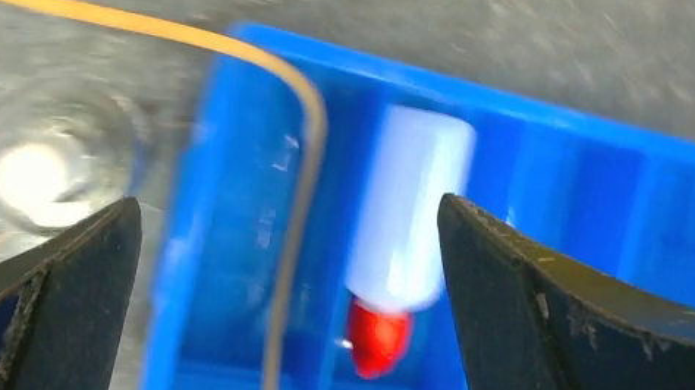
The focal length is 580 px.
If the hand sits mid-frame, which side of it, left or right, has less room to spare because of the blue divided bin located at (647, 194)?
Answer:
right
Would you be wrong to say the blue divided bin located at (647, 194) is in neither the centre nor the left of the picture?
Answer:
no
